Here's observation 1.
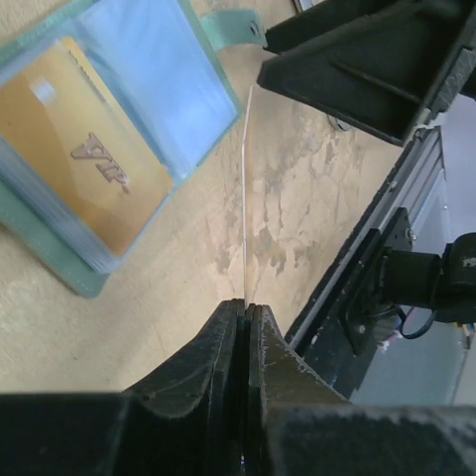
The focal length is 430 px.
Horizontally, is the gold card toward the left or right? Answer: left
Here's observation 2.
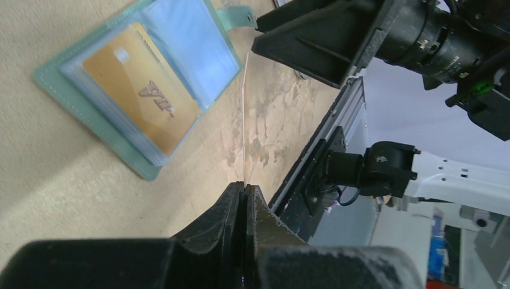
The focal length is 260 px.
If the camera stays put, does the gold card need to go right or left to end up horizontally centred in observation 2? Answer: right
